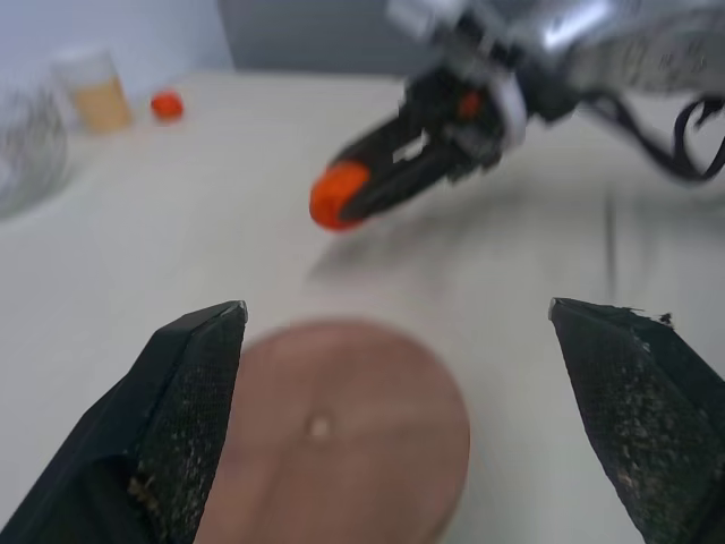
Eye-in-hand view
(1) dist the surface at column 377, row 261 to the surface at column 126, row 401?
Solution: approximately 258 mm
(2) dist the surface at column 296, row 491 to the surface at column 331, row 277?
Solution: approximately 149 mm
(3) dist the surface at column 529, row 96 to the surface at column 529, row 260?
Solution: approximately 105 mm
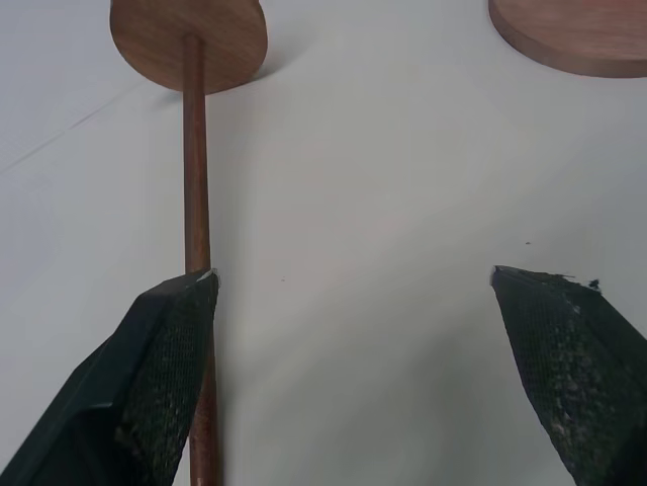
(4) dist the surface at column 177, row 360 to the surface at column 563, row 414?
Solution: approximately 72 mm
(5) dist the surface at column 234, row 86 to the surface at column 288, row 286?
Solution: approximately 153 mm
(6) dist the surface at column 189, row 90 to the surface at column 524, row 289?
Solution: approximately 201 mm
